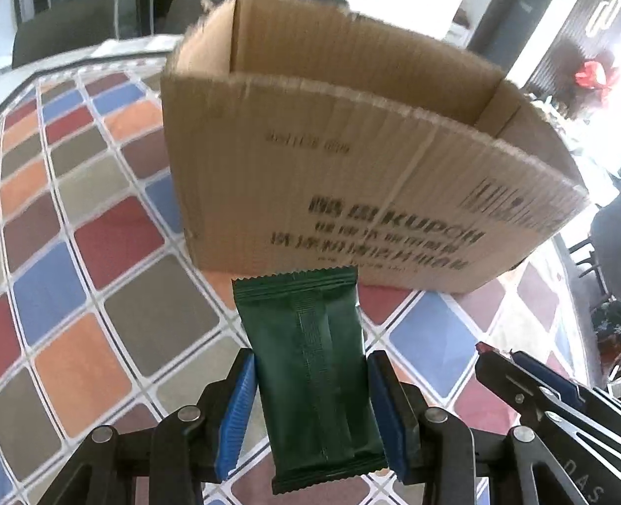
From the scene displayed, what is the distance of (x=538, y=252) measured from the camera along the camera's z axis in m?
0.308

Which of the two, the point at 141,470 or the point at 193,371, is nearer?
the point at 141,470

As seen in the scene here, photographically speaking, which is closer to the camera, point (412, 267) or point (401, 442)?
point (401, 442)

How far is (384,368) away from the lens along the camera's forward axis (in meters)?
0.101

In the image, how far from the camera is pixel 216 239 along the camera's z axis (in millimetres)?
172

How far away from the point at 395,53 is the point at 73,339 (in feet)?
1.041

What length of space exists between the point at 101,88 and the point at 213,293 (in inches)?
14.98

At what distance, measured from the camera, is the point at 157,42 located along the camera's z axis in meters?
0.420

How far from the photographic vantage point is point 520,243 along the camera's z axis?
0.163 metres

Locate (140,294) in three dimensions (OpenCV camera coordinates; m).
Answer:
(-0.120, 0.027, 0.190)

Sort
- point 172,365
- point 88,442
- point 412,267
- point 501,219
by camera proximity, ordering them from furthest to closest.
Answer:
point 412,267
point 172,365
point 501,219
point 88,442

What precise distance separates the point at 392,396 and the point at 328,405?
32 mm

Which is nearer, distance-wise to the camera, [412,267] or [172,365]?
[172,365]

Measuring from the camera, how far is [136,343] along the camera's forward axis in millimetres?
172

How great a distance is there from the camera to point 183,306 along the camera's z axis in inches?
7.61

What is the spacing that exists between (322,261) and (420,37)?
18.9 centimetres

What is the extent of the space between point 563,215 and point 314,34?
206 mm

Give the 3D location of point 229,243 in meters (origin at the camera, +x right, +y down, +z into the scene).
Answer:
(-0.047, -0.006, 0.175)

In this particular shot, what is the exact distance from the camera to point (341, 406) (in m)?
0.107

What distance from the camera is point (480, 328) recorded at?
23.2 centimetres

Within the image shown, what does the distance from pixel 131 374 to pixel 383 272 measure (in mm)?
183

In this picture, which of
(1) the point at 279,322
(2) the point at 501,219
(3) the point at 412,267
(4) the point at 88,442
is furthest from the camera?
(3) the point at 412,267

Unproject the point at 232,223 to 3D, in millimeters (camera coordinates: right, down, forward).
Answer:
(-41, -16, 157)
